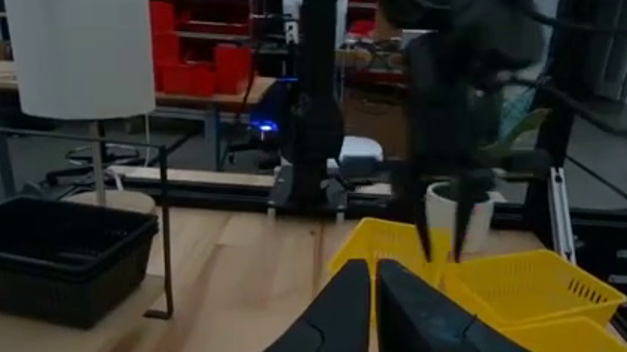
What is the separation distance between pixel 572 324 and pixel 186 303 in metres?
0.39

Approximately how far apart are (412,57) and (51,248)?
39.6 cm

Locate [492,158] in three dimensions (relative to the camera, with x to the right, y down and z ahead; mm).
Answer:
(158, -16, 419)

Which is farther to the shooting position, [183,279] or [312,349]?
[183,279]

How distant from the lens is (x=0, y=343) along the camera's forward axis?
0.38 m

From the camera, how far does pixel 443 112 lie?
40.6 cm

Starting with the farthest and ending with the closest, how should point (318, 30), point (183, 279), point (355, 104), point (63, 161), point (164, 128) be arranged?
point (164, 128), point (63, 161), point (355, 104), point (318, 30), point (183, 279)

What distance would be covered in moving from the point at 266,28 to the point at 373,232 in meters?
3.07

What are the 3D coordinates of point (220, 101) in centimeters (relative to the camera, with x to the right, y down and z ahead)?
(-40.2, -32.1, 213.5)

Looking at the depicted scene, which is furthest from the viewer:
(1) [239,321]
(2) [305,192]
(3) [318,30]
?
(2) [305,192]

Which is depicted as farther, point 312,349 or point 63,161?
point 63,161

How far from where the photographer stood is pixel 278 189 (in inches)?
31.54

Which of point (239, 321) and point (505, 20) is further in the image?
point (239, 321)

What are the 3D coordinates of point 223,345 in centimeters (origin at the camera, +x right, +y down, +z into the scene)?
(-8.6, 16.3, 45.8)

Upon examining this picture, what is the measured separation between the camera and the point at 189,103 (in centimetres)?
215.3

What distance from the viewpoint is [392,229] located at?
1.955ft

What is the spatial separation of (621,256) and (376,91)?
1857 millimetres

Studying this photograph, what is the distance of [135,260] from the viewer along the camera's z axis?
43.3cm

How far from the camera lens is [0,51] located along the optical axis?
126.95 inches

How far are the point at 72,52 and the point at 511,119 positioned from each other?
21.17 inches

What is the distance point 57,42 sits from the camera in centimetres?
54.9

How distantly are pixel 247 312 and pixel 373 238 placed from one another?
18.7 cm

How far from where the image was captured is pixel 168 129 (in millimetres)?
3725
